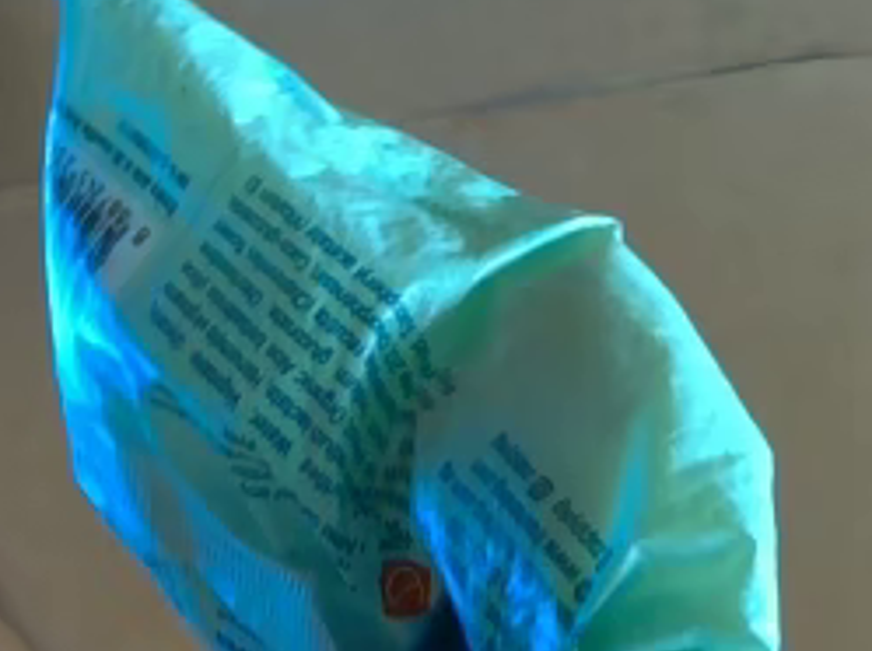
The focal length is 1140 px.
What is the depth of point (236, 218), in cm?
10.0
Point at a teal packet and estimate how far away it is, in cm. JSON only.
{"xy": [407, 414], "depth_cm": 9.2}
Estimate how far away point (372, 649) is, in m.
0.095
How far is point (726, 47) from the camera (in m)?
0.235
